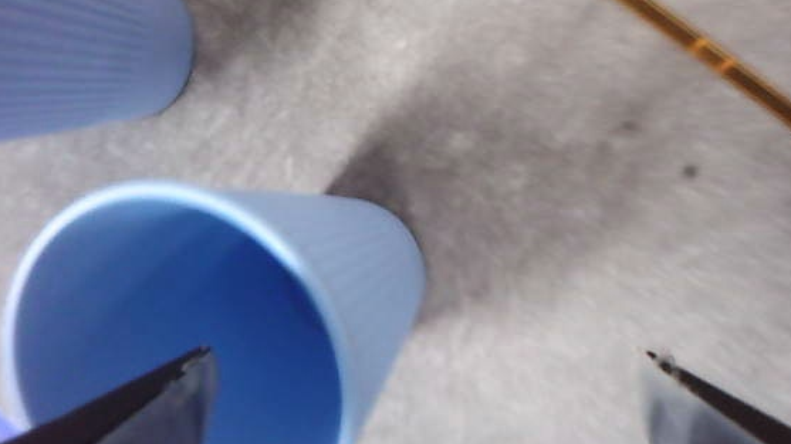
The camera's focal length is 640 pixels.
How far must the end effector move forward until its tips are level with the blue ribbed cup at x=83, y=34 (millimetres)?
75mm
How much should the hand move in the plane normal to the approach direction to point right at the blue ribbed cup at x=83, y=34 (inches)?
left by 3.9in, then up by 2.4in
